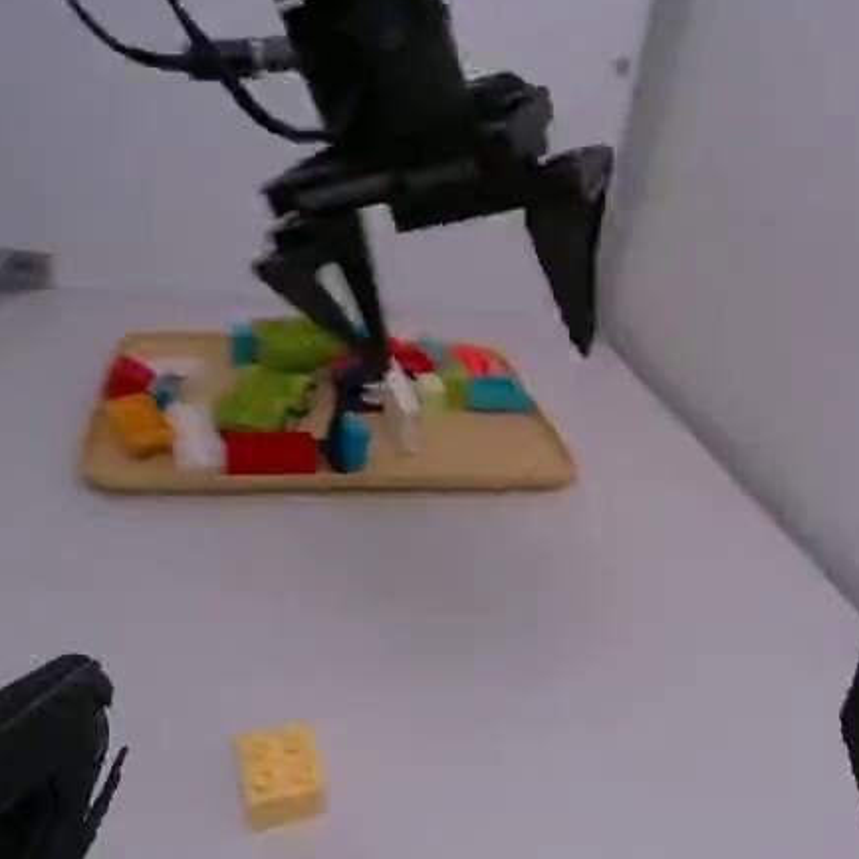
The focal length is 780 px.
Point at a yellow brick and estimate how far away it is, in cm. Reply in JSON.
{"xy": [280, 776], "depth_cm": 34.1}
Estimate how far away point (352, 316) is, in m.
0.346
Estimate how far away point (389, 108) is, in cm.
26.7
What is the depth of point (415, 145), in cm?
27.2
